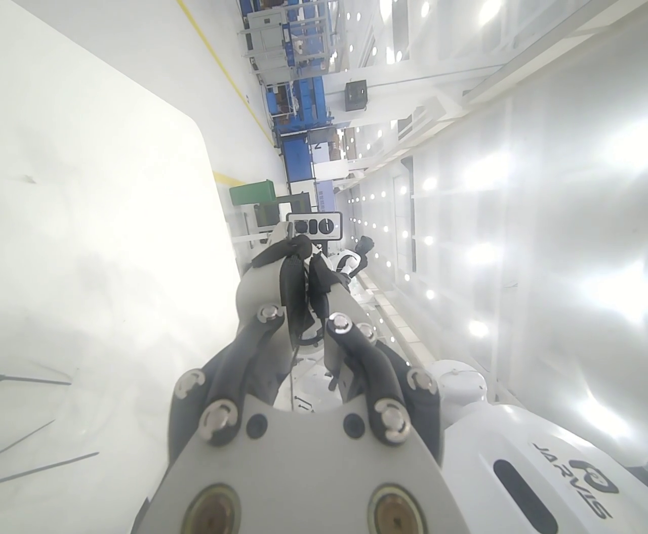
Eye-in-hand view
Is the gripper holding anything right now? Nothing that I can see
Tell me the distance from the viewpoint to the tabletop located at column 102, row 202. 31.1 cm from the camera.
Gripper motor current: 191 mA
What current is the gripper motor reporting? 191 mA
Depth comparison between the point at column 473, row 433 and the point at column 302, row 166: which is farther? The point at column 302, row 166 is more distant.
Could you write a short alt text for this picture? A robot gripper seen from its wrist camera beside a white surface in a brightly lit industrial space.
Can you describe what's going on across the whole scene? A grey and black two-fingered gripper reaches into a bright indoor space, with the view turned on its side. A smooth white surface fills the left, and white robot parts, one marked JARVIS, are at the lower right. In the background there are blue and green items, yellow floor lines and many ceiling lights.
